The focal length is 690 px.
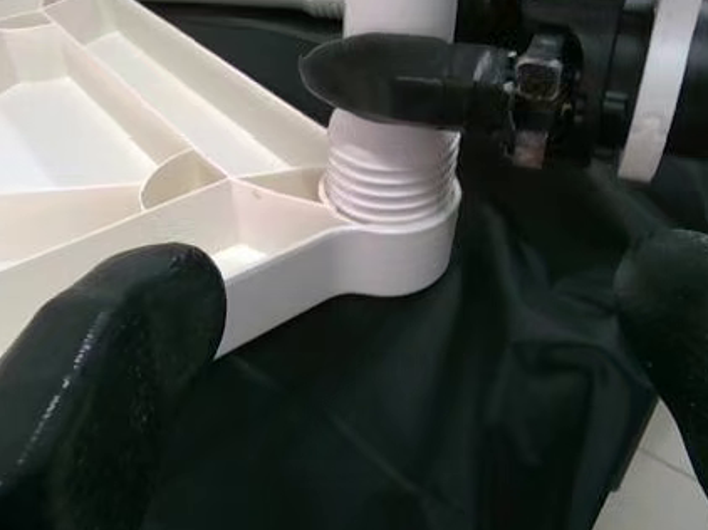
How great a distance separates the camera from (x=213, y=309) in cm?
10.1

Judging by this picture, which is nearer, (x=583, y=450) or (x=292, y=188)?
(x=583, y=450)

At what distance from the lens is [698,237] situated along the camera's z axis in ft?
0.294

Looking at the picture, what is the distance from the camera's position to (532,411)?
20.5cm

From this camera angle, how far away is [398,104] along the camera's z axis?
183 millimetres

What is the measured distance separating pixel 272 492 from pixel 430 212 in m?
0.098

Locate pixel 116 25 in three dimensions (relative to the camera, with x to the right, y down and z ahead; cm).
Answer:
(-13.9, -14.0, 39.1)

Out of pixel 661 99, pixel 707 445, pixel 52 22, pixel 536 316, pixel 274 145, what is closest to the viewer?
pixel 707 445

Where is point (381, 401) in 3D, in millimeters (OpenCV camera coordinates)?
(8, 41, 207)

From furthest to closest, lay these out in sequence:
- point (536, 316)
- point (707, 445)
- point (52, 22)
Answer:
point (52, 22), point (536, 316), point (707, 445)

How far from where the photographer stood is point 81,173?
0.287 metres

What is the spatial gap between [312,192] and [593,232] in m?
0.110

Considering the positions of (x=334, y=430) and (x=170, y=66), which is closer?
(x=334, y=430)

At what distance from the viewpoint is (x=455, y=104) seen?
0.581ft

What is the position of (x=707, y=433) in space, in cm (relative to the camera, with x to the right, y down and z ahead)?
(4.0, 1.9, 7.8)

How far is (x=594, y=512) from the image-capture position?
185mm

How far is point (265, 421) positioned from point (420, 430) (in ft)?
0.146

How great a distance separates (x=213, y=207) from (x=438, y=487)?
0.114 metres

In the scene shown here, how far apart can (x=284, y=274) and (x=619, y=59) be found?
112 millimetres

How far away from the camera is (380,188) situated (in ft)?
0.702

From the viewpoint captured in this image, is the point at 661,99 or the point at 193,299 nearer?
the point at 193,299

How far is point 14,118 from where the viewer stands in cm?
32.3
